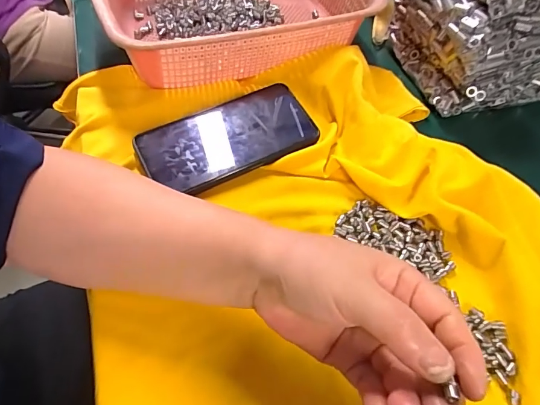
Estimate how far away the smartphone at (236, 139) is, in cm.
35.1
